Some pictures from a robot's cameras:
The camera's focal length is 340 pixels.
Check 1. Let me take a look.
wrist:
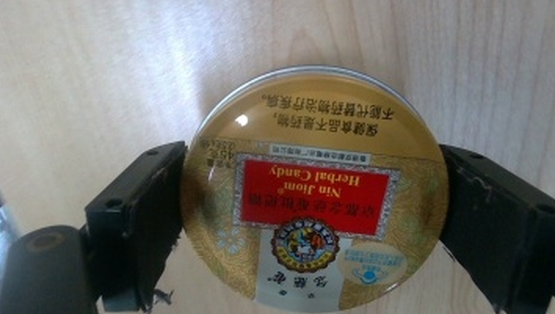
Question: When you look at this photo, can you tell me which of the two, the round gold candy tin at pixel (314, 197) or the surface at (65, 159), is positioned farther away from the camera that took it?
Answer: surface at (65, 159)

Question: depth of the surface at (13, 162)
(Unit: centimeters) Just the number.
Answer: 12.8

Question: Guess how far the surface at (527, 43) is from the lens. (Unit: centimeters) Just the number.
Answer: 10.1

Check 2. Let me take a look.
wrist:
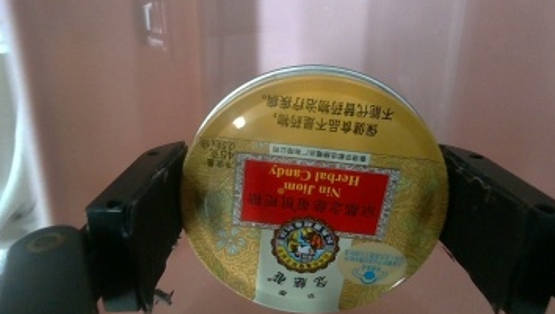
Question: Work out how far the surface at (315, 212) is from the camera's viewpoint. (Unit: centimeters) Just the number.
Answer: 8.4

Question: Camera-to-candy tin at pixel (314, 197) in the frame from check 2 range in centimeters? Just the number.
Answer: 8.2

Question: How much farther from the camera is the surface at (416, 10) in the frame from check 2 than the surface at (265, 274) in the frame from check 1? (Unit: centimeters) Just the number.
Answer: 8.8

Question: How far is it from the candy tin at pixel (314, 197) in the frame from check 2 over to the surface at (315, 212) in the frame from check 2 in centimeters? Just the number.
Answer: 0.4

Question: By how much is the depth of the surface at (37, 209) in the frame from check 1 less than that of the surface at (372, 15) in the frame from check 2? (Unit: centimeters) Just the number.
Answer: 4.2

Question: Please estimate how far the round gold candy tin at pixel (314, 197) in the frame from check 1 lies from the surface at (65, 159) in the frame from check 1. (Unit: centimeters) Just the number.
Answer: 10.0

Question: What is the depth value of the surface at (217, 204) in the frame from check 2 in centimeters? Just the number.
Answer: 8.5

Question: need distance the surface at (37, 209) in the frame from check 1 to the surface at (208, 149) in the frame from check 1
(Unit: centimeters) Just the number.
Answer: 10.3

